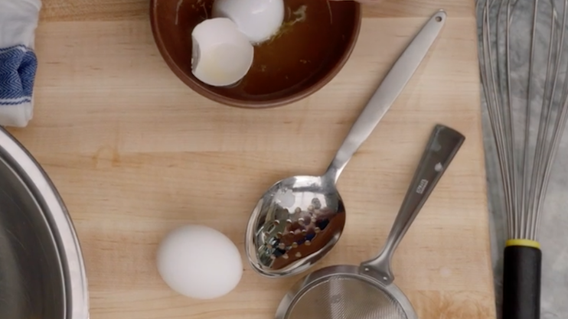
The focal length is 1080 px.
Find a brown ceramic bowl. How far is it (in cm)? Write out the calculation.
Position in the image: (272, 58)
Opposite edges: (151, 21), (349, 53)
Apparent size = sqrt((349 - 151)^2 + (53 - 21)^2) = 201 px
True size ≈ 12.4 cm
Depth = focal length * true size / apparent size = 1080 * 12.4 / 201 = 66.6 cm
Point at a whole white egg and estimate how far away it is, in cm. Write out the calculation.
Position in the image: (199, 262)
Opposite edges: (158, 247), (242, 276)
Apparent size = sqrt((242 - 158)^2 + (276 - 247)^2) = 89 px
True size ≈ 5.1 cm
Depth = focal length * true size / apparent size = 1080 * 5.1 / 89 = 61.9 cm
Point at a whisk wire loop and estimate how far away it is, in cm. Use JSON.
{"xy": [529, 76], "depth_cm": 81.4}
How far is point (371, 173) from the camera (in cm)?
65.6
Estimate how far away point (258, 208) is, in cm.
64.5
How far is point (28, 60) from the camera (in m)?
0.653
